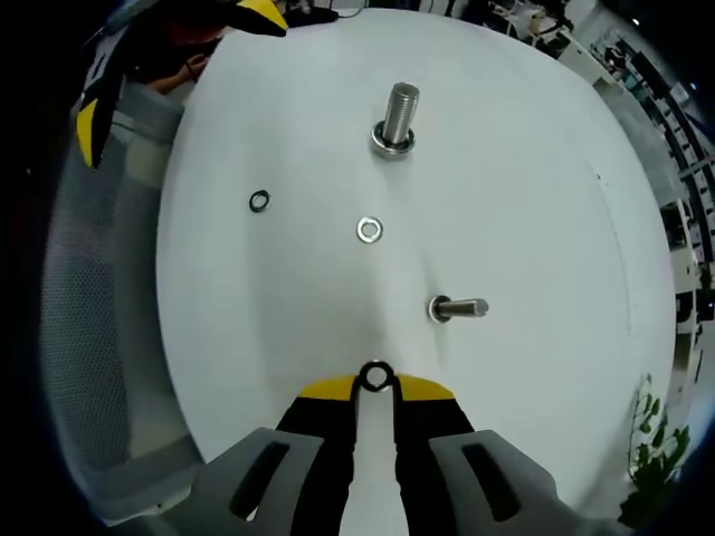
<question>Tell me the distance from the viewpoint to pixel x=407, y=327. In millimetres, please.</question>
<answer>approximately 159 mm</answer>
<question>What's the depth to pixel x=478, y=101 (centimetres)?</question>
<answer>approximately 20.6 cm</answer>
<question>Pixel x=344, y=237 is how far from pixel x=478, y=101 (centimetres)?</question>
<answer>approximately 23.9 cm</answer>
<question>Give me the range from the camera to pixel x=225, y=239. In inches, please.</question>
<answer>approximately 6.3 in</answer>
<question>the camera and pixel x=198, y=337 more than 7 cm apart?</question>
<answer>yep</answer>
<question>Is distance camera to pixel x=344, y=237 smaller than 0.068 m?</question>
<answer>nope</answer>
